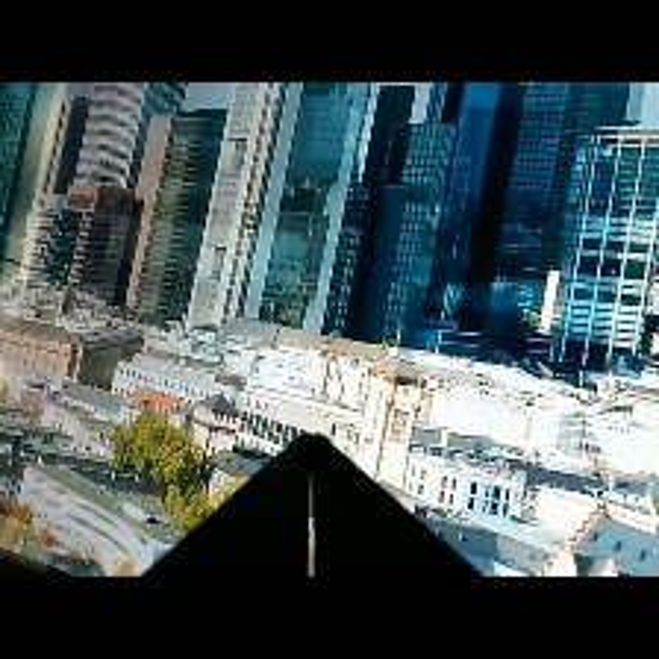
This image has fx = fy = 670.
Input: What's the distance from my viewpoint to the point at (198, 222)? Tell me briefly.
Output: Close to 48.5 cm.
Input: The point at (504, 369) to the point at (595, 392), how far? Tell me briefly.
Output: They're about 5.0 cm apart.
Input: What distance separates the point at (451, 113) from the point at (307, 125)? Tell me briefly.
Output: The distance is about 9.7 cm.
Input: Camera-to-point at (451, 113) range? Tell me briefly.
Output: About 42.5 cm.
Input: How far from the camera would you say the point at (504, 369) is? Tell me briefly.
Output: Maybe 39.3 cm.
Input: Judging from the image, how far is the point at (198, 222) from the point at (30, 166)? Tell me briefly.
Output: 16.5 cm
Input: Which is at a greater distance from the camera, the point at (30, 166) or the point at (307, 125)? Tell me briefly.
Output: The point at (30, 166).
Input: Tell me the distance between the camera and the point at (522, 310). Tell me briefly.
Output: Around 39.5 cm.
